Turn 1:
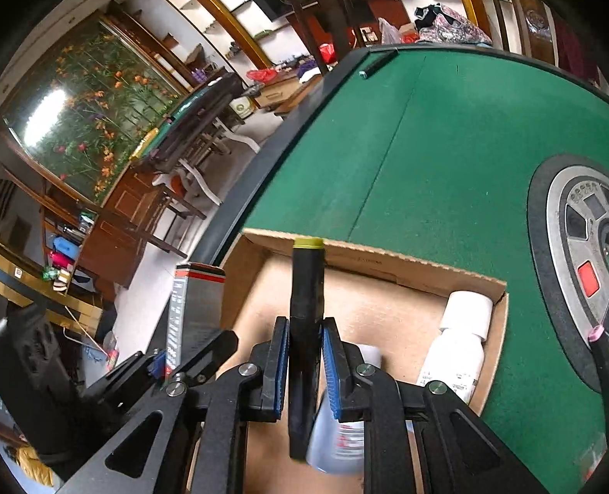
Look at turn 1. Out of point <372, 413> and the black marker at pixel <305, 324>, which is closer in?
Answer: Point <372, 413> is closer.
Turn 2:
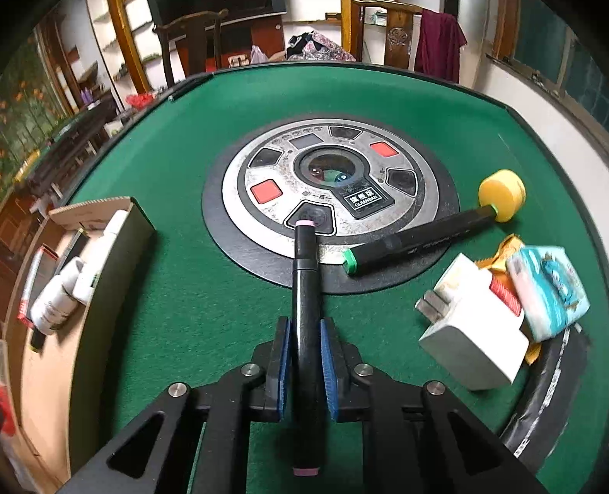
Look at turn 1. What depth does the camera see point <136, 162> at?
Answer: Close to 141.0 cm.
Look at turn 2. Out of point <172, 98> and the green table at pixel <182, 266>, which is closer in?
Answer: Should be the green table at pixel <182, 266>.
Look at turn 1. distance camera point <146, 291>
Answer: I'd say 179.7 cm.
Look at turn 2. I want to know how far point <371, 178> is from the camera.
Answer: That's 18.7 cm.
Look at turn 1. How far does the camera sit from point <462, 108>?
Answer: It's roughly 19.7 cm from the lens.
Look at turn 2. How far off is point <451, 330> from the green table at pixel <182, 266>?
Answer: My estimate is 16.7 cm.
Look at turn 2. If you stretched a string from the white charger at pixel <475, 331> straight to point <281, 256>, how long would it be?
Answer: 11.9 cm
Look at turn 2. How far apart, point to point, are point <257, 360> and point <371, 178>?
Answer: Close to 16.1 cm.
